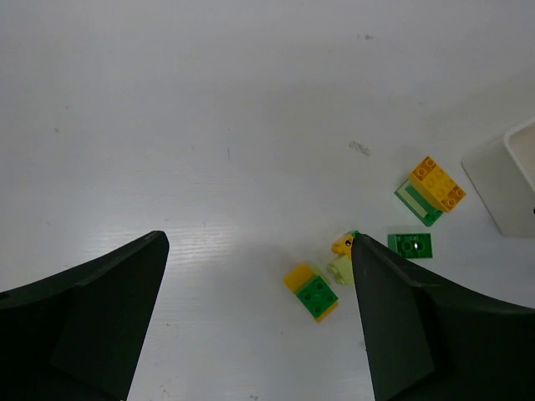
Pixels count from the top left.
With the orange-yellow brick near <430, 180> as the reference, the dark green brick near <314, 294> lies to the left in the picture.
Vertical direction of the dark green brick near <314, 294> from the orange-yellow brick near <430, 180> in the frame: down
